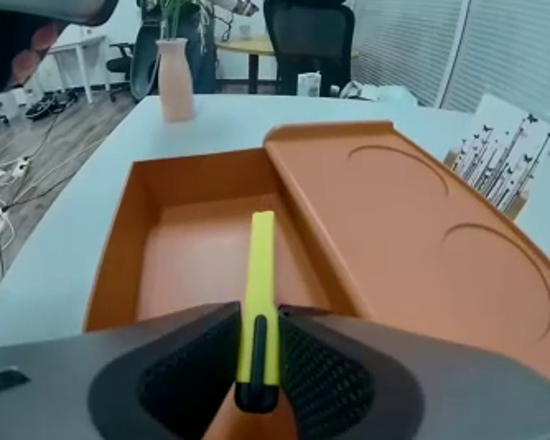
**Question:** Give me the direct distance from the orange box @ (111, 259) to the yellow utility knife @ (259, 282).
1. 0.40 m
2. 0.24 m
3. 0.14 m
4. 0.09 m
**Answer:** 4

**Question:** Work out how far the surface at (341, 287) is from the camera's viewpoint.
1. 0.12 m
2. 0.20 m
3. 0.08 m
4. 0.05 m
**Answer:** 1

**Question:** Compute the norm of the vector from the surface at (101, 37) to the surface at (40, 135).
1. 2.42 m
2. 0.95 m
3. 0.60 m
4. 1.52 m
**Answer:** 4

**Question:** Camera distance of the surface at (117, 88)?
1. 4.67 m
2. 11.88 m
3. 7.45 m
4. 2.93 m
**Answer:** 4

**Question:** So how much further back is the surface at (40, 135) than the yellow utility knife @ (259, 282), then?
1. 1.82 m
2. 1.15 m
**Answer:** 1

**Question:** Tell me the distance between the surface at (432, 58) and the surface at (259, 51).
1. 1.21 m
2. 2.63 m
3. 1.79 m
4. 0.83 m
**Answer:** 4

